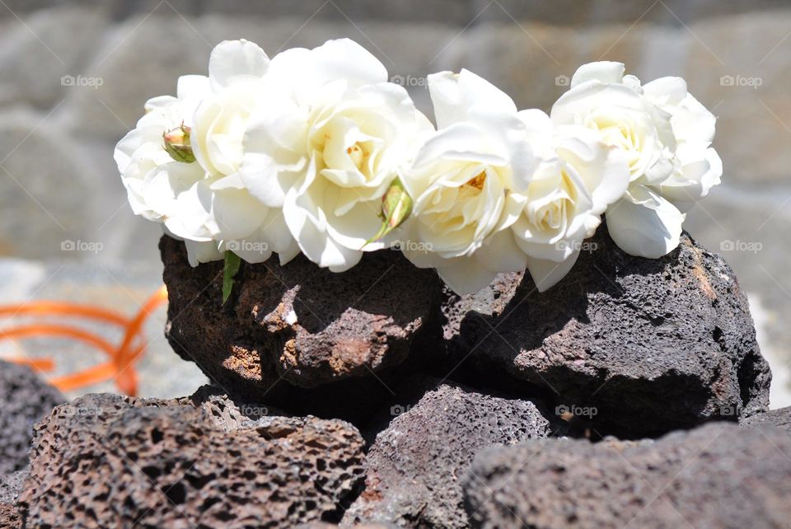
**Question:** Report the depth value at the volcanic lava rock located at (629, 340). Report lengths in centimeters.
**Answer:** 49.1 cm.

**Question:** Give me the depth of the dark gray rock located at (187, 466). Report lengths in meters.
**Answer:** 0.440 m.

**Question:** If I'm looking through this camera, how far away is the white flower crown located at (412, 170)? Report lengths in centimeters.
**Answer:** 46.2 cm.

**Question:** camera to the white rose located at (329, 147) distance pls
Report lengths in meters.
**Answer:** 0.467 m.

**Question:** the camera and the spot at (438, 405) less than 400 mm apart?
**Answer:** No.

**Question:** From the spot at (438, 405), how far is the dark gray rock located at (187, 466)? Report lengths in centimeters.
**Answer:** 9.9 cm.

